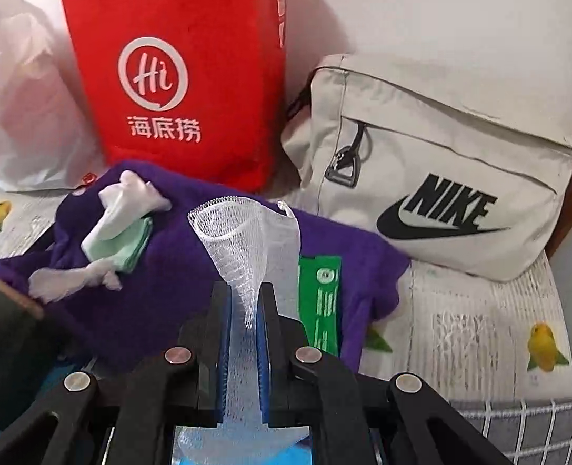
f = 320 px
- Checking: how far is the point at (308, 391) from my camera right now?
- It's 7.1 cm away.
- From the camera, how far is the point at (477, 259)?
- Close to 30.4 cm.
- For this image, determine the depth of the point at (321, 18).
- 32.9 cm from the camera.
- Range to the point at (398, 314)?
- Around 29.1 cm.
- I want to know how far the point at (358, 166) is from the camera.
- It's 30.1 cm away.
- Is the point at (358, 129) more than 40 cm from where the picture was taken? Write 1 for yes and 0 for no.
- 0
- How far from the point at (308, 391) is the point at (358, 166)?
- Just about 25.9 cm.
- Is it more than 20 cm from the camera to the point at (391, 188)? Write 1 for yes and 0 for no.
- 1
